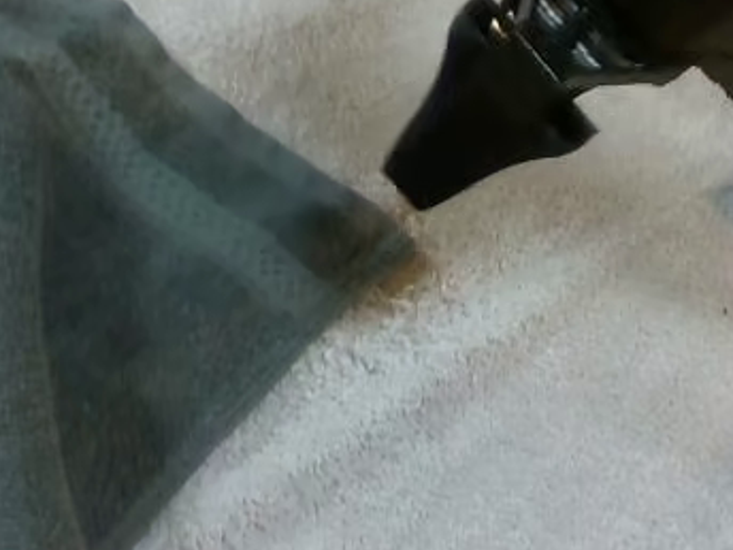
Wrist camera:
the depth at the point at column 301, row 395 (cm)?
41.2 cm.
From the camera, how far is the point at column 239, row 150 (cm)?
47.6 cm.
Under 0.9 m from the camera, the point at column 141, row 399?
Yes.
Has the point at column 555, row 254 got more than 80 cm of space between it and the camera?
No.
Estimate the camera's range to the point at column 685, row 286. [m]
0.529 m.
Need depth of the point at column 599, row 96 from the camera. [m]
0.600 m.
